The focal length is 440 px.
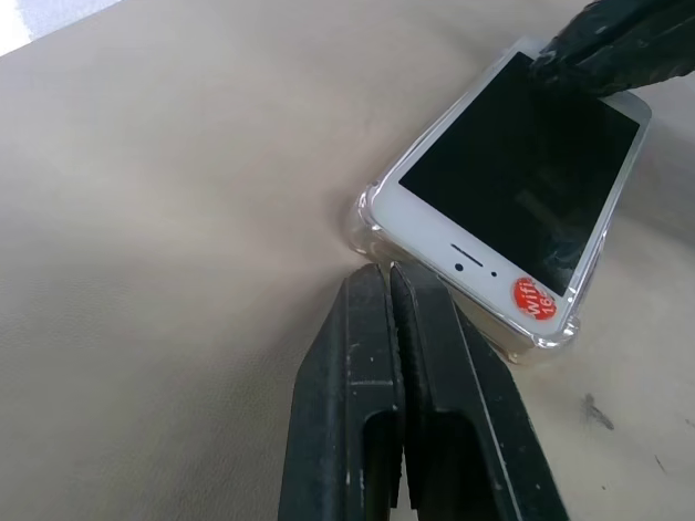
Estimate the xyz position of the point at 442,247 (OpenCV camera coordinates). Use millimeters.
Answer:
(24, -3, 109)

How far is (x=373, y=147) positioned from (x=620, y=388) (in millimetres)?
98

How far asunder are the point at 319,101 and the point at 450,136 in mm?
40

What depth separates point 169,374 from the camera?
0.294 ft

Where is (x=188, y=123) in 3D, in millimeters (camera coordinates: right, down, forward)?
(-42, -37, 116)

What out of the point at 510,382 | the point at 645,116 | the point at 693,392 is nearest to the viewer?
the point at 510,382

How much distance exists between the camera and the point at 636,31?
0.418ft

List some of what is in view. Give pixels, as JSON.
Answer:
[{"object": "clear plastic phone case", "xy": [540, 341]}]

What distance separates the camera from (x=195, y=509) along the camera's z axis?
0.07 metres

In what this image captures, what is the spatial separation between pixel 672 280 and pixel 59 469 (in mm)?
170

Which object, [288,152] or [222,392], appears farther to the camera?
[288,152]

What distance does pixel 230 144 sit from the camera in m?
0.11

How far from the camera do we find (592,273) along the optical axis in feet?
0.39

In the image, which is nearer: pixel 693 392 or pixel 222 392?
pixel 222 392

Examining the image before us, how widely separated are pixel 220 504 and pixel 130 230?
6.4 cm

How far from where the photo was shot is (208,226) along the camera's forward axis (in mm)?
110

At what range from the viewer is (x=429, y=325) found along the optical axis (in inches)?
2.71

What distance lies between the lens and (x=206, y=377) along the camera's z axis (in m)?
0.09
